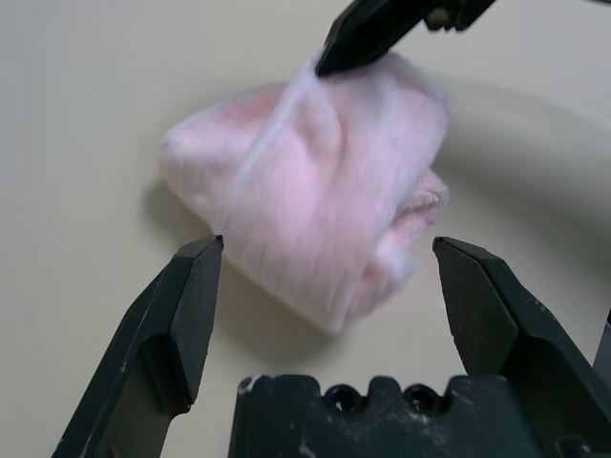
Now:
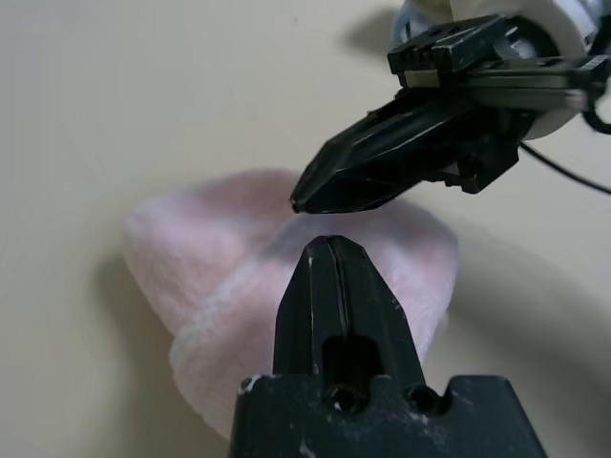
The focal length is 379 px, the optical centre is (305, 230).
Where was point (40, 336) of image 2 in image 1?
[124, 250]
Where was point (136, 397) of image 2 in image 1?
hidden
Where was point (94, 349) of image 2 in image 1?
[165, 255]
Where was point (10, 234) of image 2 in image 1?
[86, 178]
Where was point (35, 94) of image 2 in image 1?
[77, 61]
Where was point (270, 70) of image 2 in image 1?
out of view
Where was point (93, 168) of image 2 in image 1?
[136, 115]
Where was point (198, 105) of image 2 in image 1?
[215, 43]
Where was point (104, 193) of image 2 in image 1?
[149, 134]
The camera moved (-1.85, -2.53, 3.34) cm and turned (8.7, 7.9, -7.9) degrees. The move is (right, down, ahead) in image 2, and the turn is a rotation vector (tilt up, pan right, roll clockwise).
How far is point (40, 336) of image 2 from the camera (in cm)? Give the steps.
In image 1: (124, 250)
Lens distortion: small
Without the rotation = (124, 250) rotated by (-8.7, -7.9, 7.9) degrees = (46, 281)
Disparity in y = 281 − 336 = -55 px
Pixels from centre = 281 − 230 = 51 px
Depth = (focal length × move down − pixels from centre × move ahead) / disparity = (379 × (-2.53) − 51 × 3.34) / (-55) = (-958.87 − 170.34) / (-55) = -1129.21 / (-55) = 20.5 cm
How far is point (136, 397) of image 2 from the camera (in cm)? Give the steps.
In image 1: hidden, so can't triangulate
Estimated depth ≈ 18.6 cm
